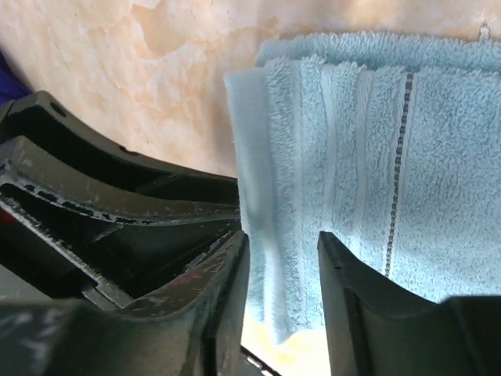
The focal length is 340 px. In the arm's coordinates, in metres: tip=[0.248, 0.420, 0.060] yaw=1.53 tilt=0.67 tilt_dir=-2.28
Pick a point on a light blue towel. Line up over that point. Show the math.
Light blue towel: at (437, 149)
Spot straight below the gripper: (308, 217)
Gap right in the image: about 0.050 m
Gap up in the image: about 0.044 m
Image right, in the arm's axes = (cos(yaw), sin(yaw)) = (cos(1.53), sin(1.53)) = (0.041, 0.999)
Image up, in the arm's axes = (-sin(yaw), cos(yaw)) = (-0.999, 0.041)
Move = gap right * image right + gap up * image up = 0.050 * (0.041, 0.999) + 0.044 * (-0.999, 0.041) = (-0.042, 0.052) m
Goal = tip + move = (0.248, 0.420) + (-0.042, 0.052) = (0.206, 0.472) m
Distance to move = sqrt((-0.042)^2 + 0.052^2) = 0.067 m
Lined up before moving (within 0.02 m)? 0.067 >= 0.02, so no
